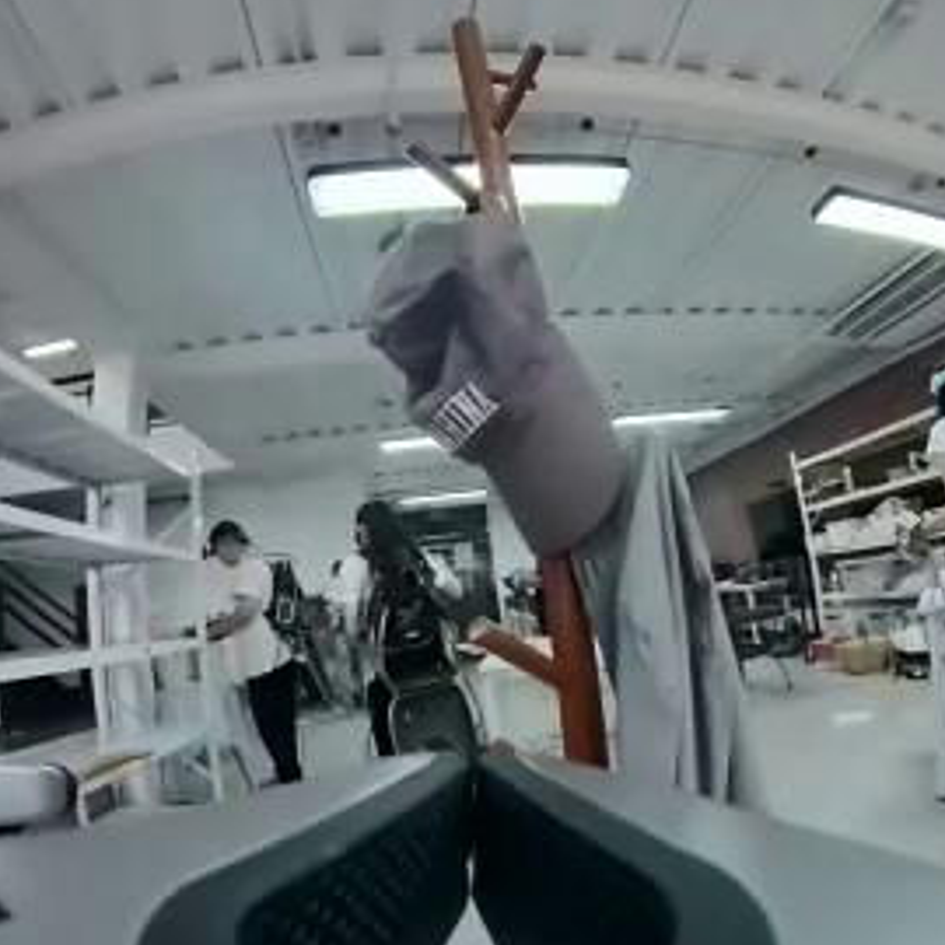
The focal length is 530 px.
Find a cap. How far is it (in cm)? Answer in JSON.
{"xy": [505, 393], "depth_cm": 33.9}
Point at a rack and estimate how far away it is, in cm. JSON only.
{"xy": [831, 488], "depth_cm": 439.7}
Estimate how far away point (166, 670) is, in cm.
316.7
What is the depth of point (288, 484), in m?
5.099
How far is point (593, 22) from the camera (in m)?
1.473
